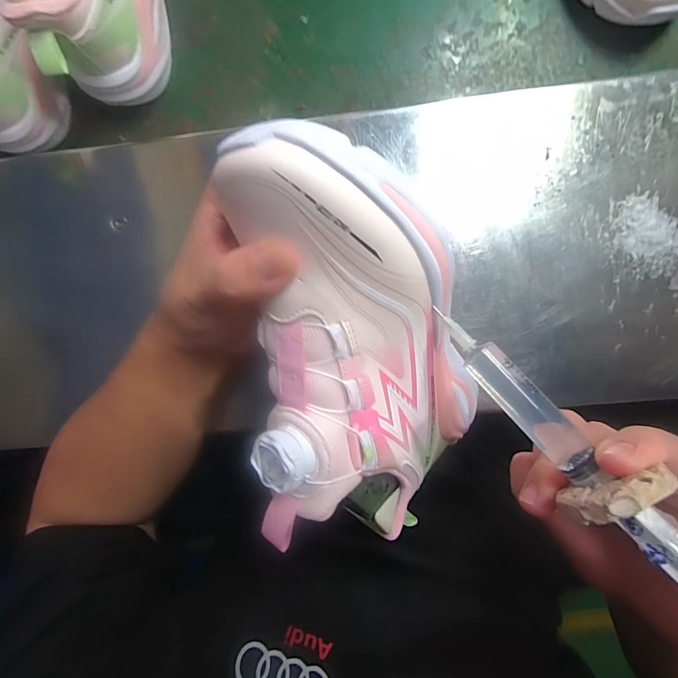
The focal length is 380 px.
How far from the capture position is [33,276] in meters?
1.35

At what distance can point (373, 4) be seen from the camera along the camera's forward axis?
0.965 ft

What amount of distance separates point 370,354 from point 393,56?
0.26m

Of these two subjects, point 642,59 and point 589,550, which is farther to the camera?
point 642,59

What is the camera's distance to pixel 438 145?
281 mm

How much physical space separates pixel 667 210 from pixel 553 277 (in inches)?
3.53

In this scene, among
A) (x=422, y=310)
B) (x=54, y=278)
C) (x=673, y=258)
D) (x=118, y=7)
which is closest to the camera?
(x=422, y=310)

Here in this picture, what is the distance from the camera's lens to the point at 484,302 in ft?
0.96

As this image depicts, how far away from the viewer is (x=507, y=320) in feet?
0.97

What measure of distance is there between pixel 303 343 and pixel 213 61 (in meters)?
0.28

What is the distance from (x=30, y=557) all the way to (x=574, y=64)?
0.53 meters

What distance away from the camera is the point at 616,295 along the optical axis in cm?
28.6

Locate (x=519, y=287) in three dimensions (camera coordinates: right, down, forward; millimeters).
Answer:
(138, -39, 291)

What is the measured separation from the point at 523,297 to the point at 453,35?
0.692ft

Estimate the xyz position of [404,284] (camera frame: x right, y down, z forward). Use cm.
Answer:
(2.8, -2.3, 16.3)

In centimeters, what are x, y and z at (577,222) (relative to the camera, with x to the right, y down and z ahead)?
(17.6, -8.6, 28.0)

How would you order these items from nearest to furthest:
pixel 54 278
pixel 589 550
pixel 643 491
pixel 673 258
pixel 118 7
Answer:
pixel 643 491
pixel 589 550
pixel 118 7
pixel 673 258
pixel 54 278

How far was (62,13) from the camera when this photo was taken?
8.81 inches

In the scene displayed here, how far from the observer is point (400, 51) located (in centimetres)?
29.9

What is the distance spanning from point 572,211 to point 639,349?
118mm

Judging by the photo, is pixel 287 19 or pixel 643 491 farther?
pixel 287 19

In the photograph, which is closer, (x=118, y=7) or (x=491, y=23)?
(x=118, y=7)

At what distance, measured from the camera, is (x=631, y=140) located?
271 millimetres
